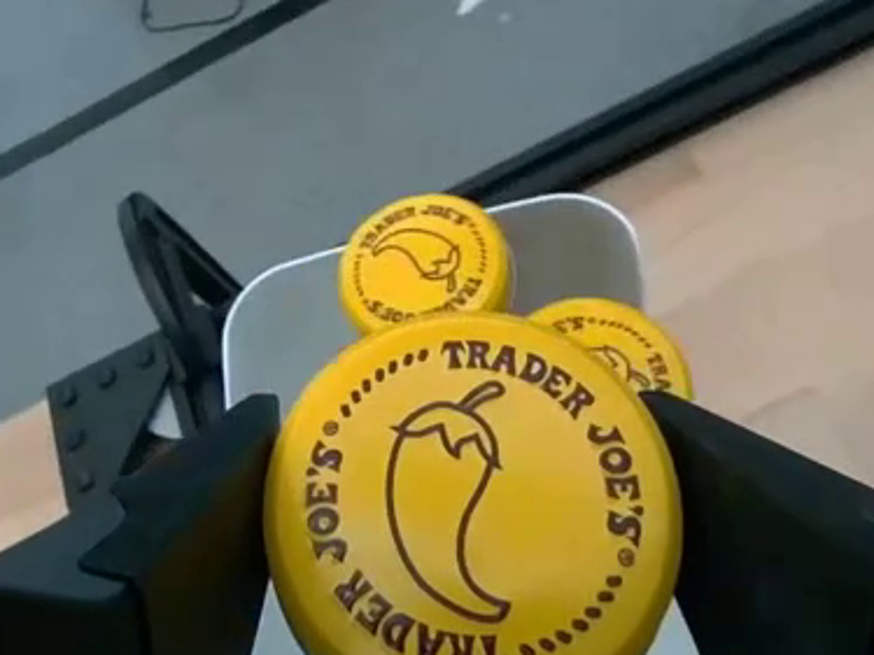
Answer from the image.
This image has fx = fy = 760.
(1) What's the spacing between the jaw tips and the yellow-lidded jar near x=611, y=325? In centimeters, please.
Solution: 8.6
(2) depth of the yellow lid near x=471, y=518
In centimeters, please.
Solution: 8.3
